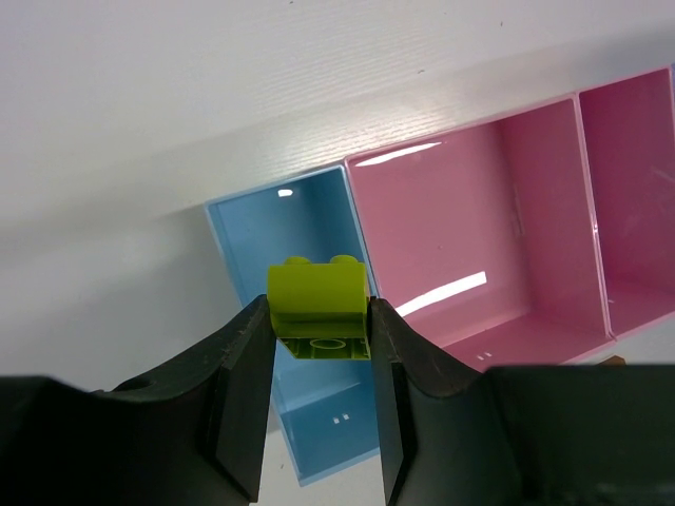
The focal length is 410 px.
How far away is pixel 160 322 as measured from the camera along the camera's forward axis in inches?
10.70

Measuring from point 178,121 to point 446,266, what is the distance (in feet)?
0.698

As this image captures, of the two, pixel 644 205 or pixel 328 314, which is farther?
pixel 644 205

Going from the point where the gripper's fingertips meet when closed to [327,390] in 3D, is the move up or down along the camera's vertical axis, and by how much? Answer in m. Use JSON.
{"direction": "down", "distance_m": 0.083}

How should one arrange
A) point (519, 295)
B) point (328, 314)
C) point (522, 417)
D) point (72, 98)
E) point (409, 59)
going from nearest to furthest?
point (522, 417) < point (328, 314) < point (72, 98) < point (409, 59) < point (519, 295)

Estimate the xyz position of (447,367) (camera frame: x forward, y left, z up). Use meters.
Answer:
(0.082, -0.021, -0.023)

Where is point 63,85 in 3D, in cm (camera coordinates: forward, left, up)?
(24.0, 16.3, 9.9)

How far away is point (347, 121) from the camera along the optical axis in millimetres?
285

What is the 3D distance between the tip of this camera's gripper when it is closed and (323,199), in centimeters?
12.7

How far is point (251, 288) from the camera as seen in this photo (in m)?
0.280

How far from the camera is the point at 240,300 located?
0.875ft

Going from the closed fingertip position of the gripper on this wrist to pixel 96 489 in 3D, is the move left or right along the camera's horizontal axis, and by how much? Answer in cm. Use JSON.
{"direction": "left", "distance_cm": 2.0}

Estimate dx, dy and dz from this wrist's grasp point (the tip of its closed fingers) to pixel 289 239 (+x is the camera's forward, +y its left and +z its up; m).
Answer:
(0.134, 0.029, 0.028)

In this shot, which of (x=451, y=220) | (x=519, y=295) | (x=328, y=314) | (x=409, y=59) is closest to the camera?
(x=328, y=314)

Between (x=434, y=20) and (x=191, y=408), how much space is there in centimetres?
30.8

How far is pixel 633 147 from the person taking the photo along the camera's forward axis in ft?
0.968

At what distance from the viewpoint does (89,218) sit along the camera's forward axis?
0.830ft

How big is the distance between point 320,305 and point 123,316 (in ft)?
0.626

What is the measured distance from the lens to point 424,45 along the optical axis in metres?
0.291

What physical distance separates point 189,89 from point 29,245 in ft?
0.445

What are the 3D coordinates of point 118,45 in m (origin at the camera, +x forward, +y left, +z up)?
(0.245, 0.133, 0.124)

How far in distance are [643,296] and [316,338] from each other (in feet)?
0.952

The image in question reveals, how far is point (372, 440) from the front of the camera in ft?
0.814

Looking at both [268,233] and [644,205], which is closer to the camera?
[268,233]

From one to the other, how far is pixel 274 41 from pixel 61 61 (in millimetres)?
126

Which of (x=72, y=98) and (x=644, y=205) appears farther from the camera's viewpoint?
(x=644, y=205)

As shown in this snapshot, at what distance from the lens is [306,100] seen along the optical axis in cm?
27.6
